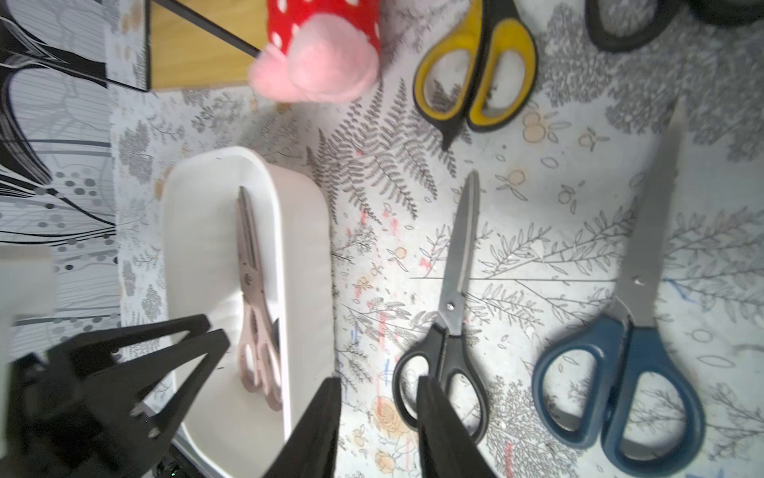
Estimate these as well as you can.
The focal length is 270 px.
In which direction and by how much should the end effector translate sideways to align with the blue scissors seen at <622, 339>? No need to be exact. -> Right by 12 cm.
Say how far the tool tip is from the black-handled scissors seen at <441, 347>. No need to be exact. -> 10 cm.
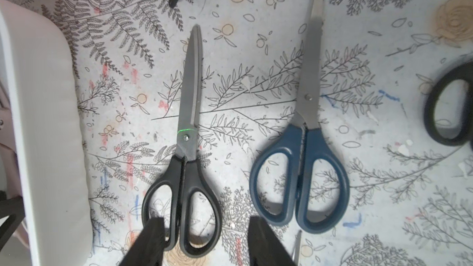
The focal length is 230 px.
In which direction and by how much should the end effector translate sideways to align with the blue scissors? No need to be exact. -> Right by 7 cm.
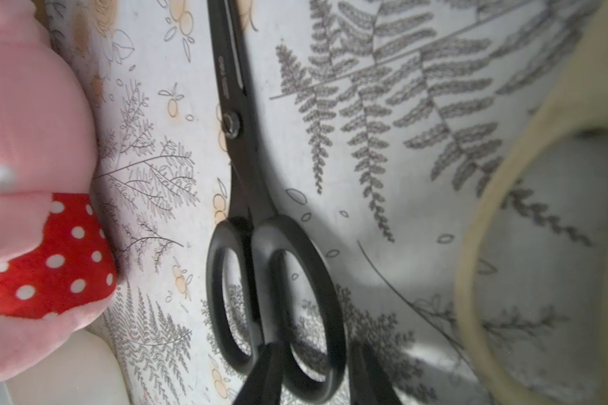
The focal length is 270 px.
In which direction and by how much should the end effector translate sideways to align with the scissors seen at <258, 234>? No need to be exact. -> Left by 2 cm.
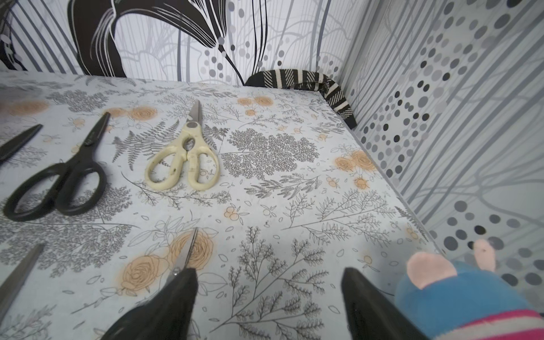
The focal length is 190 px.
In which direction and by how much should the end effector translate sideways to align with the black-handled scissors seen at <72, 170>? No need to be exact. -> Left by 22 cm.
